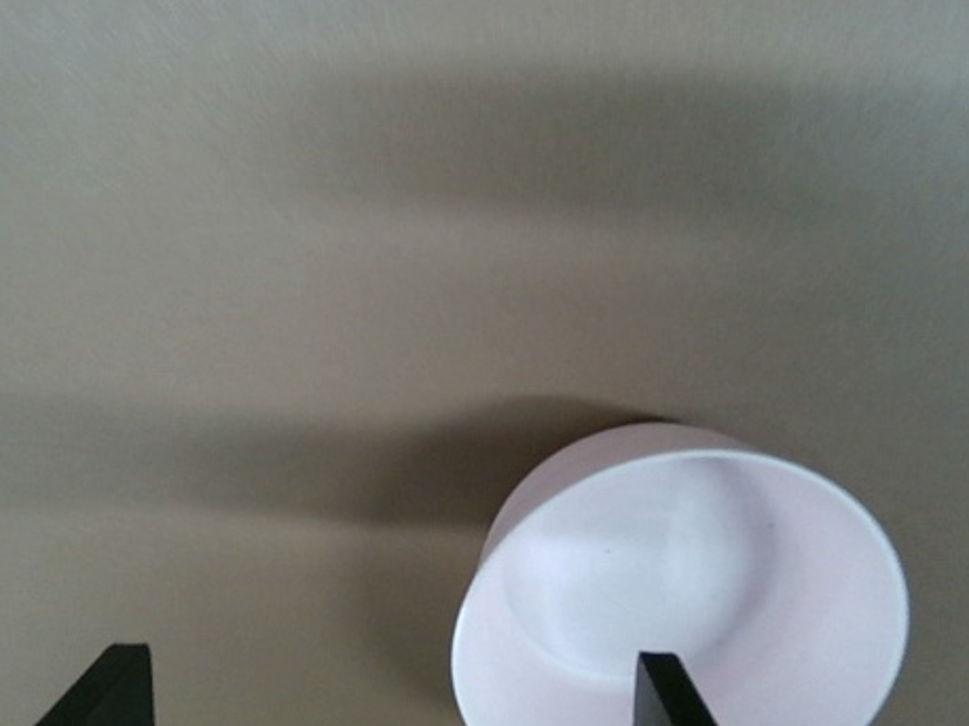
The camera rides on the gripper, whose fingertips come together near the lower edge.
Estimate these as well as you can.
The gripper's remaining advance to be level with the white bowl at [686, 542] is 8.9 cm.
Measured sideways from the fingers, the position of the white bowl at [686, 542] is 8.4 cm right.
